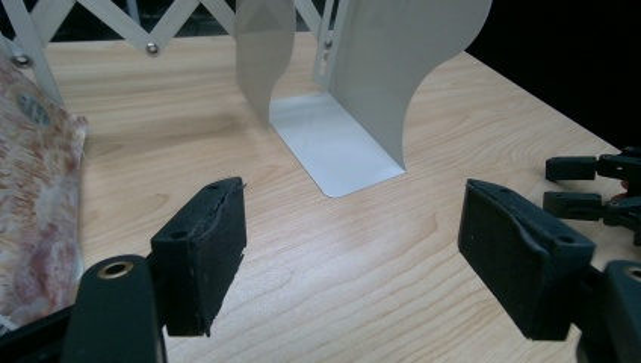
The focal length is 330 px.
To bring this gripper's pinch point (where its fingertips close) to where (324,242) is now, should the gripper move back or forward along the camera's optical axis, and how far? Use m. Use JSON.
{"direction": "forward", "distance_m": 0.115}

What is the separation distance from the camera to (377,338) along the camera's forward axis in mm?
190

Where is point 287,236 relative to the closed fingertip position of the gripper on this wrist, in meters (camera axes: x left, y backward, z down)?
(0.032, -0.113, 0.030)

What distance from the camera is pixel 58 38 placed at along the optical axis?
1447 mm

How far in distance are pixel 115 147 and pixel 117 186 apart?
0.04 meters

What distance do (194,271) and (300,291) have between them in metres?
0.14

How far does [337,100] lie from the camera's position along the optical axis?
0.35m

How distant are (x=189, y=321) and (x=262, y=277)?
13.5cm

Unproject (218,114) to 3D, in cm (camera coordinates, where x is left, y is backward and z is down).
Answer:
(9.5, -30.3, -6.3)

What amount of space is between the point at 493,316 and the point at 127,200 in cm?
25.5

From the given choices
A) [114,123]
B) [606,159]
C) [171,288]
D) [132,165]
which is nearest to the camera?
[171,288]

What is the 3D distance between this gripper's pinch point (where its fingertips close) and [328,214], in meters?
0.14

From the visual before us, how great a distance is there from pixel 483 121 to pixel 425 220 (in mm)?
203

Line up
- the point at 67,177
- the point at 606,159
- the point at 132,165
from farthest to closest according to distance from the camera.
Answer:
the point at 606,159 > the point at 132,165 > the point at 67,177

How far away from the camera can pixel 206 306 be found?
0.07 meters

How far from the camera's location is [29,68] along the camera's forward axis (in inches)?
8.43

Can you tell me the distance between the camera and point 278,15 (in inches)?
7.93

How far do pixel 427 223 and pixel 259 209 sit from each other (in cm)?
13.2

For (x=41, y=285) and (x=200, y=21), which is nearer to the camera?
(x=41, y=285)

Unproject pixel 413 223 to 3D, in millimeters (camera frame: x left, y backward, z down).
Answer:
(-73, -258, 32)

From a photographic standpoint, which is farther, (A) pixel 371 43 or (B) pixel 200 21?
(B) pixel 200 21

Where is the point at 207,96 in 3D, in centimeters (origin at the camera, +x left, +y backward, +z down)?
(11.0, -31.9, -8.4)

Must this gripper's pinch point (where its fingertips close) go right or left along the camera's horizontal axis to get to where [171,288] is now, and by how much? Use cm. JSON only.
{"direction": "left", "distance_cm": 4.1}

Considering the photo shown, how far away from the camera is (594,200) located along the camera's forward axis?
10.49 inches

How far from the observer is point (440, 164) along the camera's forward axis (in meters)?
0.32

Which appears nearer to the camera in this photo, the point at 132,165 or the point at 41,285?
the point at 41,285

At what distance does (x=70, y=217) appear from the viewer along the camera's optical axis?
19.5 cm
